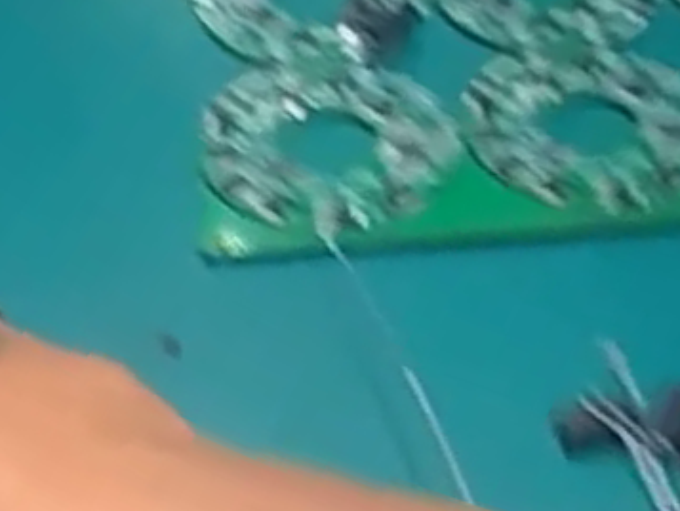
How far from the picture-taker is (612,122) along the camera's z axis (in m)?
0.358

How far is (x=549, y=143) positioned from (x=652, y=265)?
48 mm

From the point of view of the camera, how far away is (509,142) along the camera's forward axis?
1.157 feet

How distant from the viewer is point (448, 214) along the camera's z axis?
0.337 metres

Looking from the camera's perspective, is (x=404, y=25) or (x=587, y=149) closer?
(x=587, y=149)

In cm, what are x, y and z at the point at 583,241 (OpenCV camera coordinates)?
(6.1, -0.4, 33.0)

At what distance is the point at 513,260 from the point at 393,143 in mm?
49

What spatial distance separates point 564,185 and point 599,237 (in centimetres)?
1.8

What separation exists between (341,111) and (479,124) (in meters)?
0.039

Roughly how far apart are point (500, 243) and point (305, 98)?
0.075m

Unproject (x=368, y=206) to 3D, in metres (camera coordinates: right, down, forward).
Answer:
(0.007, -0.012, 0.335)

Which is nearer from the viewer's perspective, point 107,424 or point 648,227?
point 107,424

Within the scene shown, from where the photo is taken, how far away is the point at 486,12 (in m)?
0.398

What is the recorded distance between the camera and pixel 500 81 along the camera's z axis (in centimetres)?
37.4

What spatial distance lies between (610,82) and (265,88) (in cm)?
9.8

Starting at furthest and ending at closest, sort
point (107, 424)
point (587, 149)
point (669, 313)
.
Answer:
point (587, 149) → point (669, 313) → point (107, 424)

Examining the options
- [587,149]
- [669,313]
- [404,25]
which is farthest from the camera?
[404,25]

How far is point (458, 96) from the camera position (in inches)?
14.38

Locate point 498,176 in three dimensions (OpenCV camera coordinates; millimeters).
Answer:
(41, -21, 343)

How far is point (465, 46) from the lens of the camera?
0.390 metres

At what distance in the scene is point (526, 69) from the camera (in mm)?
376

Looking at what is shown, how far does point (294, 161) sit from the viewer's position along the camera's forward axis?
0.348 metres
